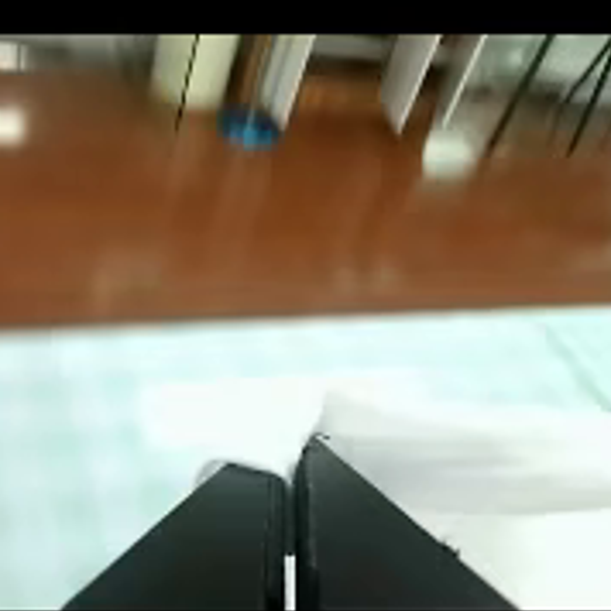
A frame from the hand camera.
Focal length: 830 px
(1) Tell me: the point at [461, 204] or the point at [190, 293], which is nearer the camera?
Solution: The point at [190, 293].
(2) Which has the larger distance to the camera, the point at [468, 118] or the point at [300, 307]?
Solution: The point at [468, 118].
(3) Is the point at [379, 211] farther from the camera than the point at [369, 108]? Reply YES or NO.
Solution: NO.
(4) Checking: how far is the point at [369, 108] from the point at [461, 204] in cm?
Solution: About 47 cm.
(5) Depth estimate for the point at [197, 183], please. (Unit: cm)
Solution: About 216 cm.
